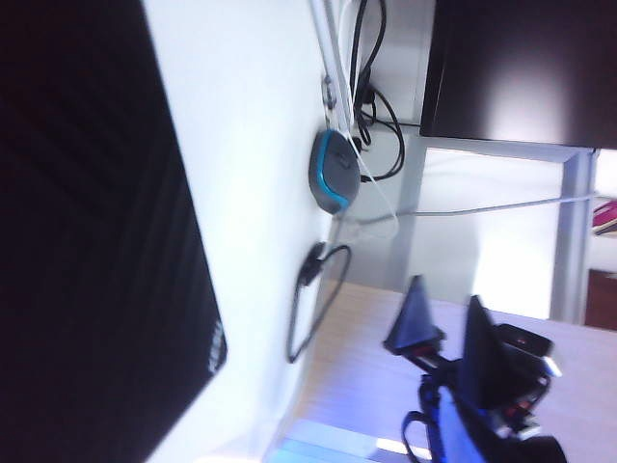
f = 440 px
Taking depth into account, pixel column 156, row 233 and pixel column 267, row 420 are 27.0 cm apart.
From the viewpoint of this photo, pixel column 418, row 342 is 42.9 cm away.
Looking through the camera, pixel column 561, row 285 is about 71.5 cm away.
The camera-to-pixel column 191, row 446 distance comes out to 21.8 cm.
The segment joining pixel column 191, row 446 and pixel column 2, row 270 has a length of 15.8 cm.
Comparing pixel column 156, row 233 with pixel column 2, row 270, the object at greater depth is pixel column 156, row 233.
